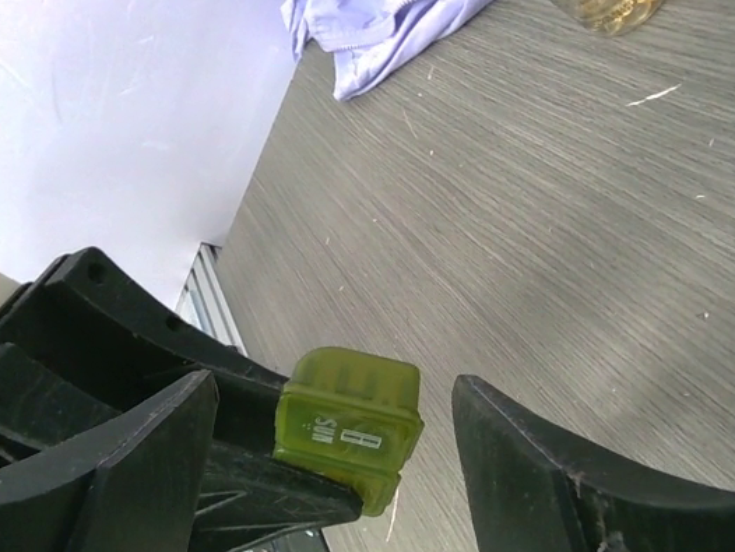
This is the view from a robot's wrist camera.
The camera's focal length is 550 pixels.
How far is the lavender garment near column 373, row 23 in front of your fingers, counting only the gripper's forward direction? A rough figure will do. I'd say 40 centimetres.
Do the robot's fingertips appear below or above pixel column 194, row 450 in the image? The robot's fingertips appear above pixel column 194, row 450 in the image.
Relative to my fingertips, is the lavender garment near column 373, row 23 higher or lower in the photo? The lavender garment near column 373, row 23 is higher in the photo.
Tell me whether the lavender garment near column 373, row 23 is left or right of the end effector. It's right for the lavender garment near column 373, row 23.
